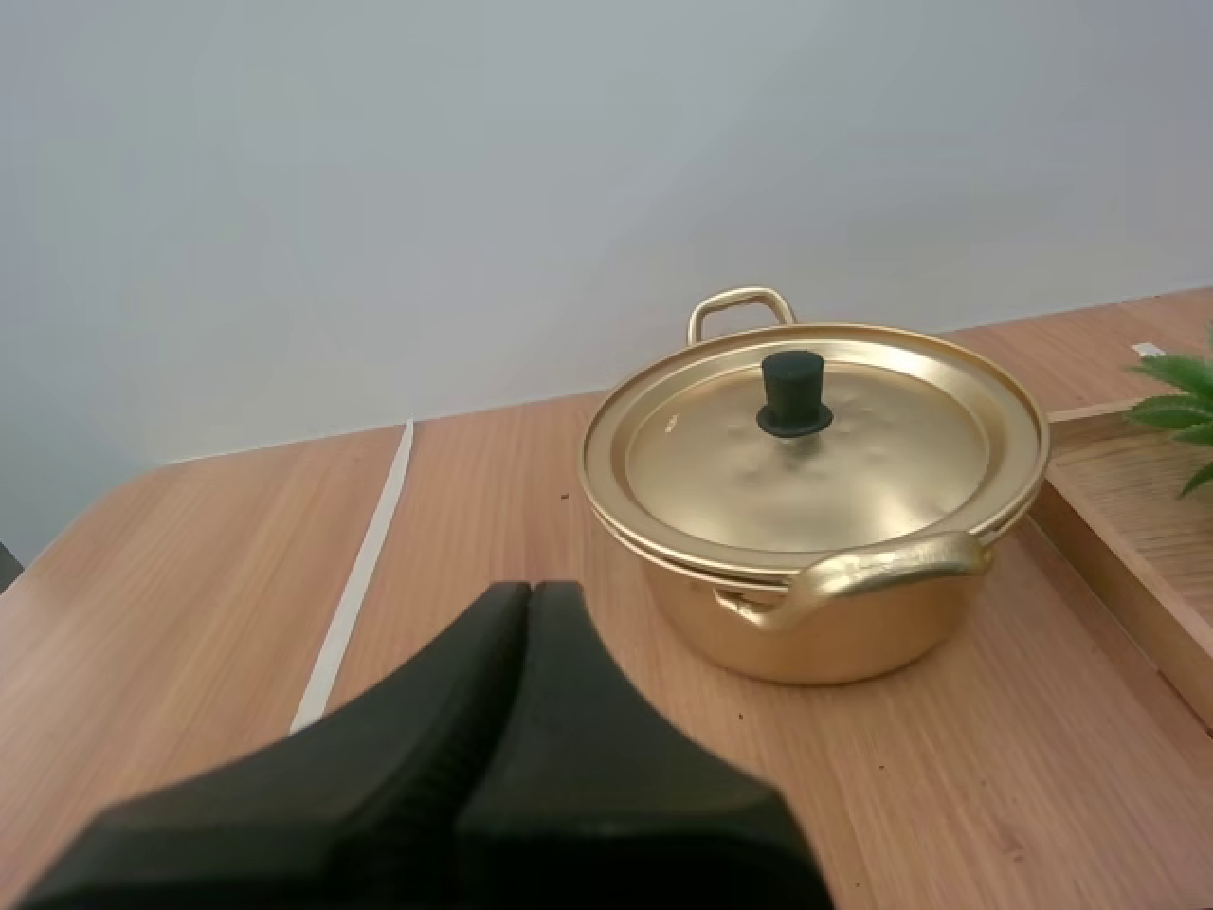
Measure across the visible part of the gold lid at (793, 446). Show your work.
True size ≈ 17.1 cm
Edges: (611, 394), (1023, 513)
Size in the image = √((1023 − 611)² + (513 − 394)²) = 429 px
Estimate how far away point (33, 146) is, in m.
0.41
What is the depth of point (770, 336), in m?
0.35
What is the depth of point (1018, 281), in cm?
47.4
